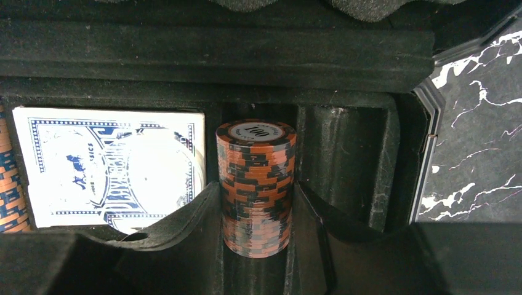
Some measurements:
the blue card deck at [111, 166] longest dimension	92 mm.
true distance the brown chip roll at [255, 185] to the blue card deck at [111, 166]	78 mm.
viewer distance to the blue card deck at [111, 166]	139 mm.
